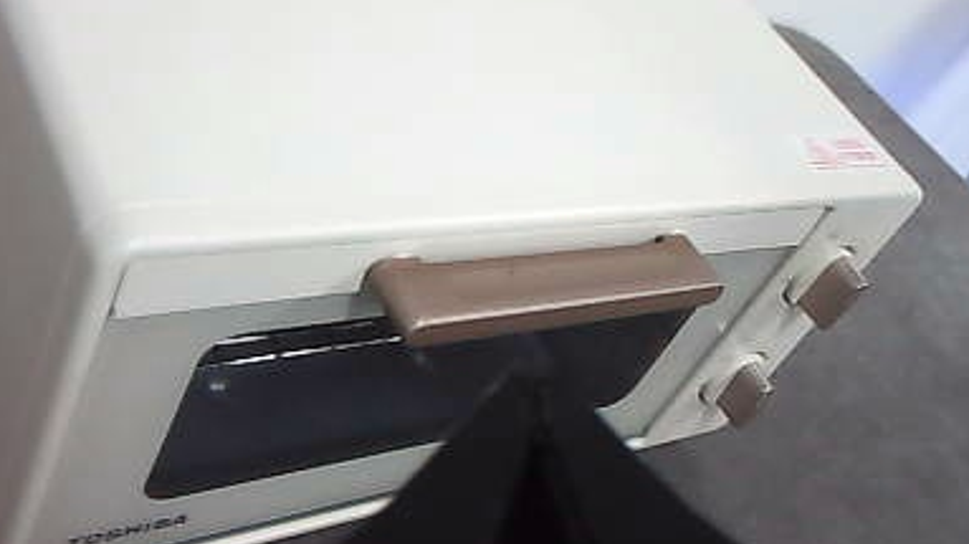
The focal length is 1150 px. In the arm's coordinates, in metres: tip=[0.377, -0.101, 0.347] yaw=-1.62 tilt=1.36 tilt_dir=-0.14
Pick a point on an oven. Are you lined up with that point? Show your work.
Oven: pixel (340, 127)
Going straight down, the gripper lands: below the picture
Error right in the picture ≈ -0.021 m
Error up in the picture ≈ 0.220 m
Picture right, in the arm's axes = (cos(yaw), sin(yaw)) = (cos(-1.62), sin(-1.62)) = (-0.049, -0.999)
Picture up, in the arm's axes = (-sin(yaw), cos(yaw)) = (0.999, -0.049)
Move = error right · picture right + error up · picture up = -0.021 · (-0.049, -0.999) + 0.220 · (0.999, -0.049) = (0.221, 0.010) m
New position = tip + move = (0.377, -0.101) + (0.221, 0.010) = (0.598, -0.091) m
Length of the move = √(0.221² + 0.010²) = 0.221 m
Lined up (within 0.02 m)? 0.221 ≥ 0.02, so no
